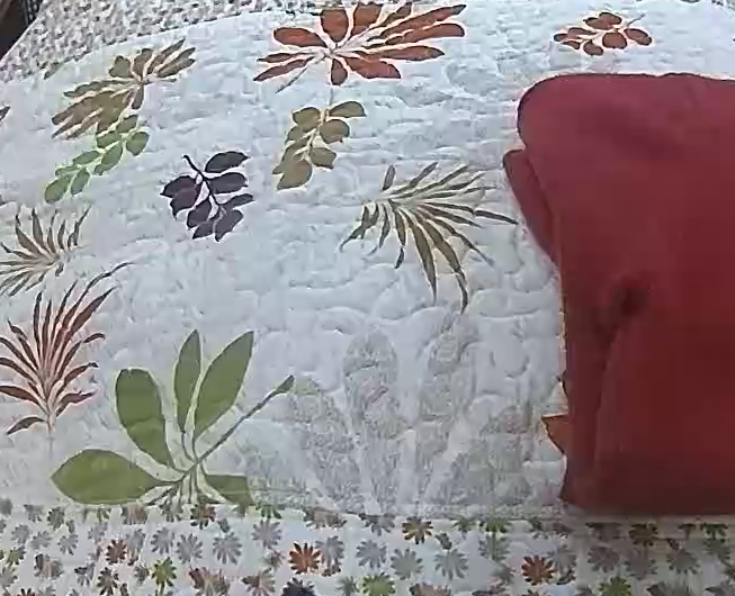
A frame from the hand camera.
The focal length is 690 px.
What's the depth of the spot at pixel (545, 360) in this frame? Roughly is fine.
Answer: That's 33 cm.
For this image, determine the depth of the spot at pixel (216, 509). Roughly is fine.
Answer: Close to 30 cm.
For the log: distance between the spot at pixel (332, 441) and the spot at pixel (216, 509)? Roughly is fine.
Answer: I'd say 6 cm.
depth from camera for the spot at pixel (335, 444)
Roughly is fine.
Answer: Roughly 31 cm.
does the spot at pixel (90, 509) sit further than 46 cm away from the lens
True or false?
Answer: False
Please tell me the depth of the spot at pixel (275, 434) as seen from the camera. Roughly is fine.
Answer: Approximately 32 cm.
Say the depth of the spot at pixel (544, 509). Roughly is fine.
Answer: About 28 cm from the camera.
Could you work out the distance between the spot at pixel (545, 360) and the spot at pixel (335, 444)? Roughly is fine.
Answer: Best guess: 11 cm.
